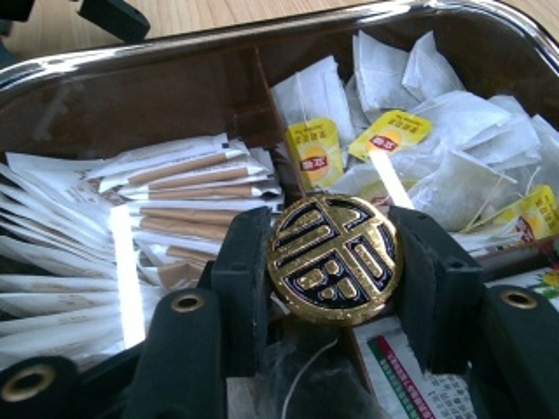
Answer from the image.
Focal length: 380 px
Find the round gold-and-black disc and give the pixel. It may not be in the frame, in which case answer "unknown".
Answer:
column 332, row 261
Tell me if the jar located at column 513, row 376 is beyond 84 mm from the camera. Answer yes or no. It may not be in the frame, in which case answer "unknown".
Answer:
unknown
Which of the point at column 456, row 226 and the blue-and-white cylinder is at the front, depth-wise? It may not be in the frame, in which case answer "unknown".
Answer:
unknown
